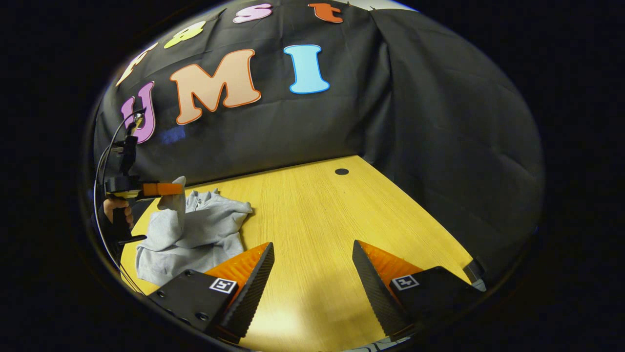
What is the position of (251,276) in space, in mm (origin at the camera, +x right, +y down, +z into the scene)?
(-42, 74, 81)

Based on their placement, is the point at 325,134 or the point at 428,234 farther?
the point at 325,134

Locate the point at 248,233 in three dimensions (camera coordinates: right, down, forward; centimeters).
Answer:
(-16.5, 15.6, 35.8)

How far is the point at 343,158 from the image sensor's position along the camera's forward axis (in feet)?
2.335

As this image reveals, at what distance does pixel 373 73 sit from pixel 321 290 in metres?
0.964

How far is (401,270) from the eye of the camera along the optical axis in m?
0.080

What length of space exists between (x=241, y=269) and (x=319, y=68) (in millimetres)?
757

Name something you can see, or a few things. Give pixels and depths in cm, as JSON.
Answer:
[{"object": "table", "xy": [341, 214], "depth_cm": 39.3}, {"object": "grey garment", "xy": [196, 230], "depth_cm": 31.6}]

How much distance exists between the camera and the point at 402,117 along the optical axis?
26.06 inches

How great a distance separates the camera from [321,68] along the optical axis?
1.693 ft

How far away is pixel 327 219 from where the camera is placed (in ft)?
1.259

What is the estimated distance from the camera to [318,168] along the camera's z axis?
64.4 centimetres

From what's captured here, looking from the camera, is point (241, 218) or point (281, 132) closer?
point (241, 218)

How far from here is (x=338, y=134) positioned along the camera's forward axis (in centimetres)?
67.2

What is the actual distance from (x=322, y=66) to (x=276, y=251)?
773 millimetres

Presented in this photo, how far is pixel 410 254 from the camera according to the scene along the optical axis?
24.6 centimetres

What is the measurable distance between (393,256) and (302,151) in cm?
61.9

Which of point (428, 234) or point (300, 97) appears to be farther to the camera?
point (300, 97)
